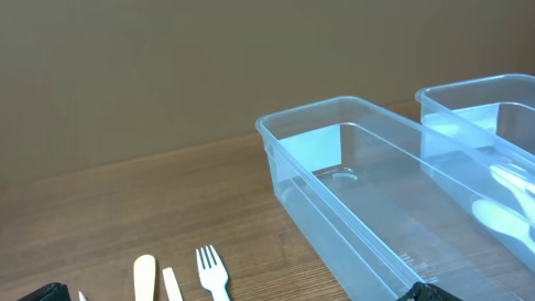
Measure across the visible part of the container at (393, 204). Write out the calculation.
Physical span: about 15.3 cm
Edge pixels: (349, 294), (497, 182)
Span in pixels = sqrt((497 - 349)^2 + (294 - 182)^2) = 186 px
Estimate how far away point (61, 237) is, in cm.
45.2
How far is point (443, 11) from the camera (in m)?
0.59
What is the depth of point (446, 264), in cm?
31.7
